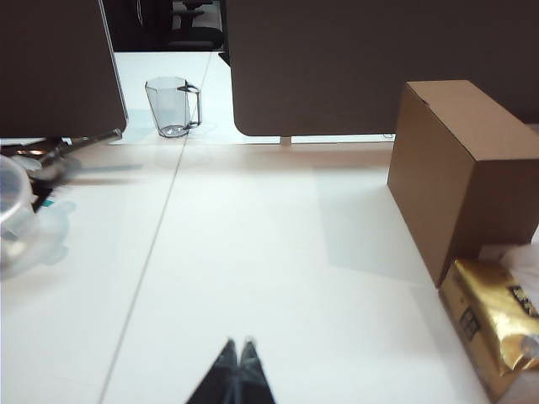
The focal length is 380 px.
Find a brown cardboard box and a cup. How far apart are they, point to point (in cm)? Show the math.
Brown cardboard box: pixel (463, 181), depth ~ 38.9 cm
Cup: pixel (167, 93), depth ~ 73.7 cm
Difference across the image ~ 44.2 cm
Depth difference = 73.7 - 38.9 = 34.8 cm
Straight-line distance = sqrt(difference across the image**2 + depth difference**2) = sqrt(44.2**2 + 34.8**2) = 56.3 cm
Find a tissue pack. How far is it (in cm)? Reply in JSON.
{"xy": [494, 317], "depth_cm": 35.7}
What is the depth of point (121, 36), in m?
2.501
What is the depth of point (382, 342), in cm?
39.9
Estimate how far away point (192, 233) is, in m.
0.540
